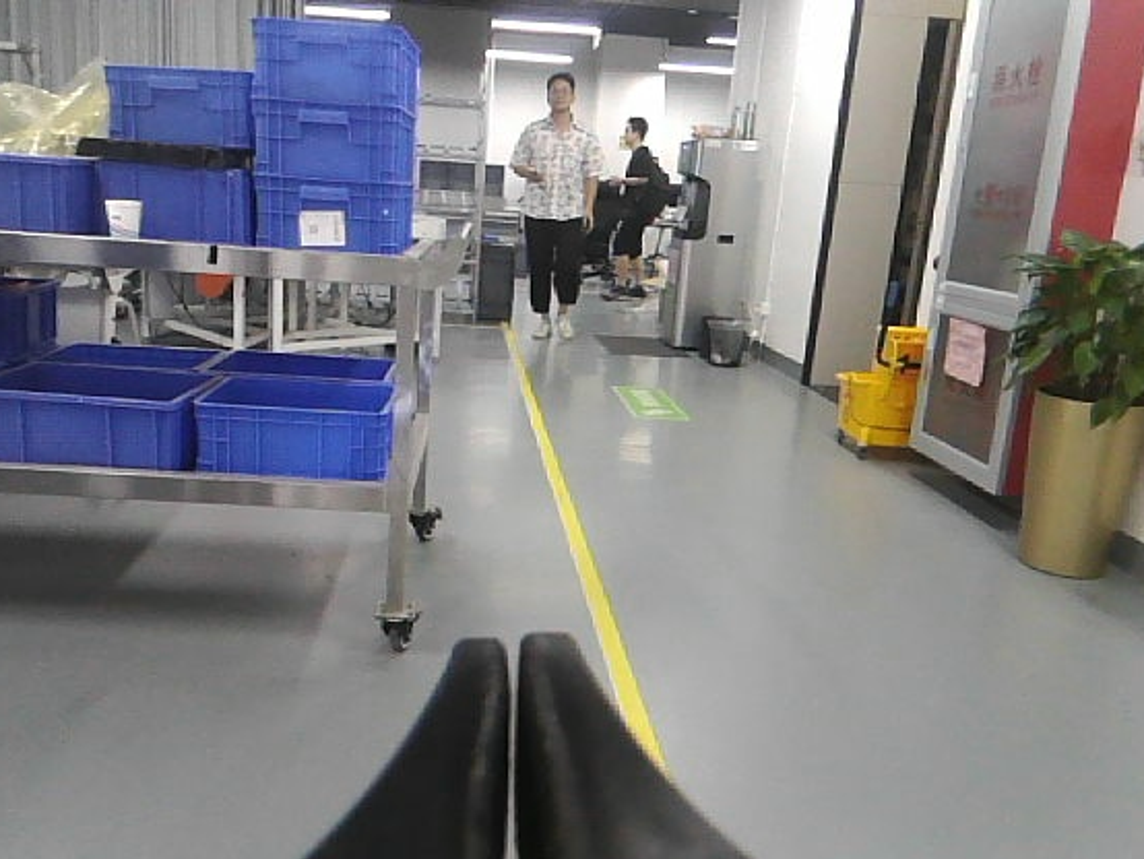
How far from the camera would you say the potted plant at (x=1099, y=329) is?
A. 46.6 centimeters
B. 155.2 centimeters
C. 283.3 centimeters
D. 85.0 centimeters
C

